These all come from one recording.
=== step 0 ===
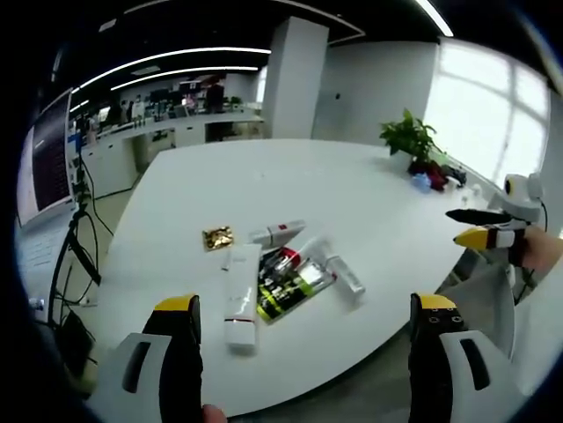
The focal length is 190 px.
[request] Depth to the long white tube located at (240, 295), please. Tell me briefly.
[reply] Approximately 23.7cm.
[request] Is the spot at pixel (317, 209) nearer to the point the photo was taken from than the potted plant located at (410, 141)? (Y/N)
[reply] Y
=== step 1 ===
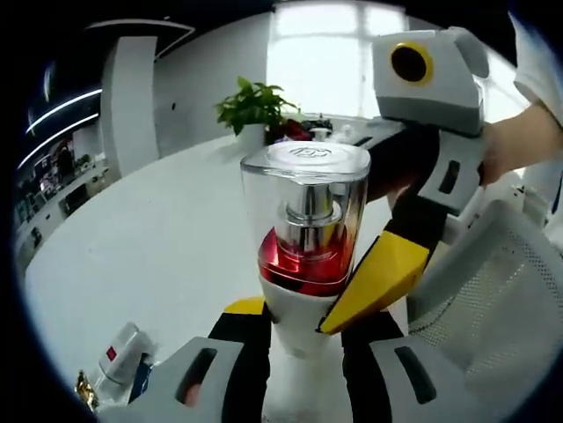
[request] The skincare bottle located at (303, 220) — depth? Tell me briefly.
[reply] Around 5.9cm.
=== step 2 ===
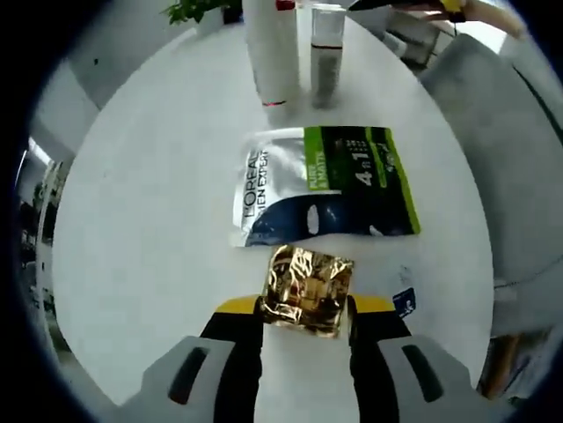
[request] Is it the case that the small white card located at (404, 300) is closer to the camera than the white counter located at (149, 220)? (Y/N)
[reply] Y
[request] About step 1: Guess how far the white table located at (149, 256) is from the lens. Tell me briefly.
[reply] I'd say 23.5cm.
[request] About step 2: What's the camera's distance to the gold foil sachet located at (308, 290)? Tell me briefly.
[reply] Looks like 12.3cm.
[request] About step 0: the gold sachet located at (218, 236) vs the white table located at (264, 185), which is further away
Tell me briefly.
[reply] It would be the white table.
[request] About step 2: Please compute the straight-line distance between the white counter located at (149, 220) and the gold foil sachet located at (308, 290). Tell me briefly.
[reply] Looks like 18.1cm.
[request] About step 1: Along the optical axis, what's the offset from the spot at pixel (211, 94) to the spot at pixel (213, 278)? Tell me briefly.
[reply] Estimated -171.0cm.
